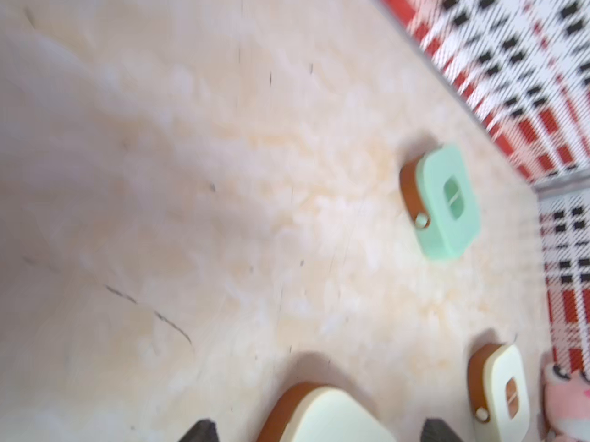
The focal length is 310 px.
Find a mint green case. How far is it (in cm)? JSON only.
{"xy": [446, 237], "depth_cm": 30.8}
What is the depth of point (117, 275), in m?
0.144
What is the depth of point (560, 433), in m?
0.493
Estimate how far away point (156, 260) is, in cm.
15.6
